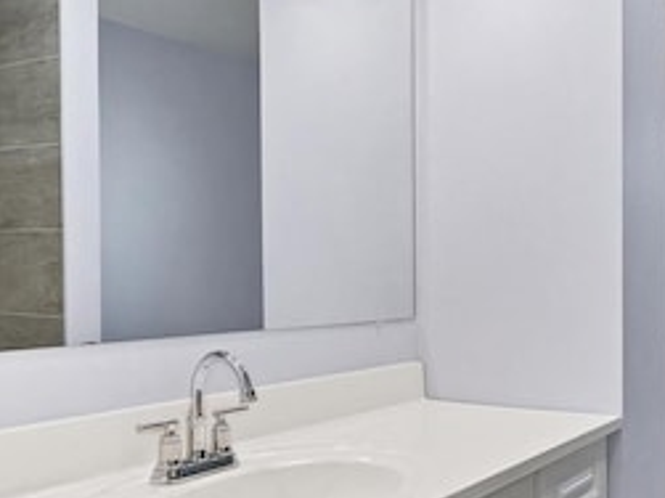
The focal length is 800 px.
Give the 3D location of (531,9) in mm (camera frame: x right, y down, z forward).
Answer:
(476, -564, 1878)

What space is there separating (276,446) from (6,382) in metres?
0.46

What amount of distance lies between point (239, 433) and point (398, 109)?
0.91 m

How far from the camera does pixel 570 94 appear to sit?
5.85 feet

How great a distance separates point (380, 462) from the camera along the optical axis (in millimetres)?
1415

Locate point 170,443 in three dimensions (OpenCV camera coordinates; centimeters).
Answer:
(-25, 32, 134)

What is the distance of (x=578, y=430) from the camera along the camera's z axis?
152cm

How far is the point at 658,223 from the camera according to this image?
1901 millimetres

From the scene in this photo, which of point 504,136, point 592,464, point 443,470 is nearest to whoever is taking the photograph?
point 443,470

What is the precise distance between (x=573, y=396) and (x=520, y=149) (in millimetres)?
598

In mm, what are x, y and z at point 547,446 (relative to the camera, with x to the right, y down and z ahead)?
(396, 365, 1402)

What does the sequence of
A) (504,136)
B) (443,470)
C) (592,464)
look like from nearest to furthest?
1. (443,470)
2. (592,464)
3. (504,136)

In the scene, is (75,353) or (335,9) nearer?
(75,353)

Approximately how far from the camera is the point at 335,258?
1.92 meters

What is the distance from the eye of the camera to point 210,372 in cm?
163

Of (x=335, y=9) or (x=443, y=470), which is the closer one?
(x=443, y=470)

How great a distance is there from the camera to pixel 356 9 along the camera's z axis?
199cm

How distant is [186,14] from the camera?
171 centimetres

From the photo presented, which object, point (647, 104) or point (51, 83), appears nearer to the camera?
point (51, 83)

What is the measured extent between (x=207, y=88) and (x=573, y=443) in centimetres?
103

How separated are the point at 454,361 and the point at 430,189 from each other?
0.44 m

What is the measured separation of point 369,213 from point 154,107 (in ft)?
1.84

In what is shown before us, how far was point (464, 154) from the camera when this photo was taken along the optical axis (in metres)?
1.98
